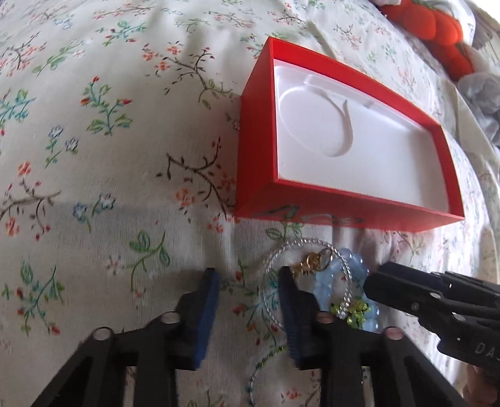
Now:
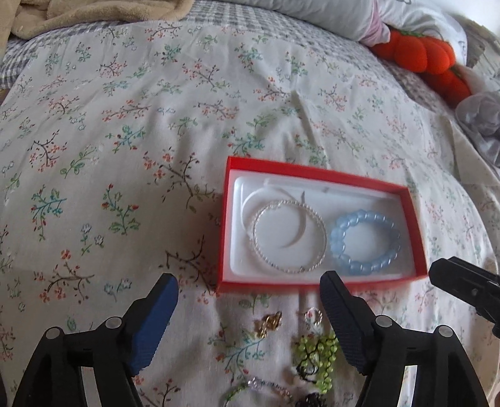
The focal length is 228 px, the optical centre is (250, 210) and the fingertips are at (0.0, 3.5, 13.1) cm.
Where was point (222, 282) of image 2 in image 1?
[271, 183]
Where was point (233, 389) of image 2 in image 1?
[260, 354]
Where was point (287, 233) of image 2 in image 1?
[332, 141]
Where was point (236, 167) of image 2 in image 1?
[275, 54]
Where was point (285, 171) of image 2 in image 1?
[330, 72]
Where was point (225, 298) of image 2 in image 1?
[247, 225]
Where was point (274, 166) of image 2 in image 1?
[318, 63]
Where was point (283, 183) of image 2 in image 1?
[325, 87]
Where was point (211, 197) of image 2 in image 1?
[228, 96]
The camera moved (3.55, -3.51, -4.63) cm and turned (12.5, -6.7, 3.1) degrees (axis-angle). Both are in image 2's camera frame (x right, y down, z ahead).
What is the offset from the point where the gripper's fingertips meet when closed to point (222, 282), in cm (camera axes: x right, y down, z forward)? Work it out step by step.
Match in image 1: (271, 183)
Lens distortion: small
With the camera's turn undone = (271, 183) rotated by (-12.5, 6.7, -3.1) degrees = (298, 231)
Parallax in x = 298 − 222 = 76 px
Pixels from centre = 298 − 250 = 48 px
Depth = (focal length × move right − pixels from centre × move ahead) / parallax = (228 × 3.55 − 48 × (-4.63)) / 76 = (809.4 − (-222.24)) / 76 = 1031.64 / 76 = 13.6 cm
Right of the camera = (x − centre x) × depth / focal length = (222 − 250) × 13.6 / 228 = -1.7 cm
Down from the camera = (y − centre y) × depth / focal length = (282 − 210) × 13.6 / 228 = 4.3 cm
From the fingertips = (right, down, depth) − fingertips = (-1.7, 4.3, 13.6) − (0.0, 3.5, 13.1) = (-1.7, 0.8, 0.5) cm
Between the fingers? maybe
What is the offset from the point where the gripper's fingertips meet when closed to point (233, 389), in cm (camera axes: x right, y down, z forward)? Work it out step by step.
Match in image 1: (260, 354)
Lens distortion: too large to triangulate
Estimated depth ≈ 13.8 cm
Right of the camera ≈ -1.3 cm
Down from the camera ≈ 14.0 cm
From the fingertips = (right, down, depth) − fingertips = (-1.3, 14.0, 13.8) − (0.0, 3.5, 13.1) = (-1.3, 10.5, 0.7) cm
Between the fingers? no
